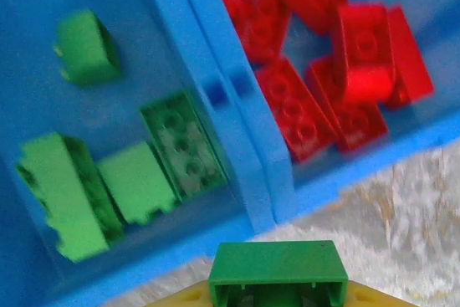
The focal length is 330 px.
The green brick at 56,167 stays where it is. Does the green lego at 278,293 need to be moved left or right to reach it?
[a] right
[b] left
b
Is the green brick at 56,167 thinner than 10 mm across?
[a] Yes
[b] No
b
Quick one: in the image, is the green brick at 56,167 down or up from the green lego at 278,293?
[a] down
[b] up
b
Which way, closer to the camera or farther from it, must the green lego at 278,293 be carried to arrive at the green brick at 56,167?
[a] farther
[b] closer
a
